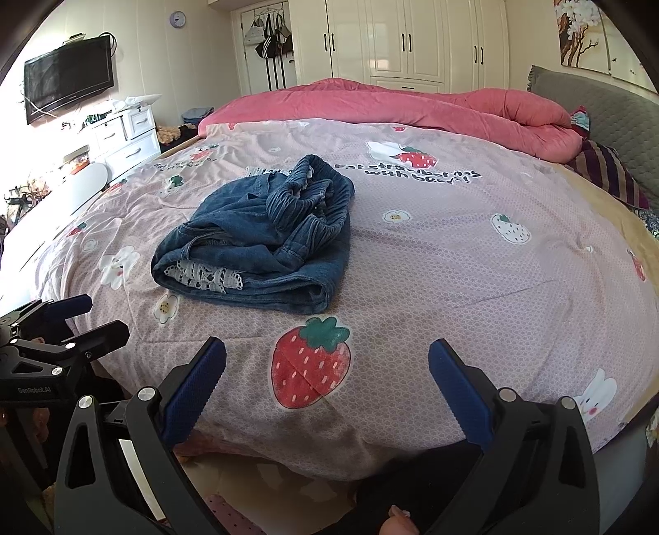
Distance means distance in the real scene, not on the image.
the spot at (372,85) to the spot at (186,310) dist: 1748 mm
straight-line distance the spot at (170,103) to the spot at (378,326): 2676 mm
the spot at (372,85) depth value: 1329 mm
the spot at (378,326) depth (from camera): 178 mm
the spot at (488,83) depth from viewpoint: 1715 mm
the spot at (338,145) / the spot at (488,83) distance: 2708 mm
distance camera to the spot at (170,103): 1656 mm
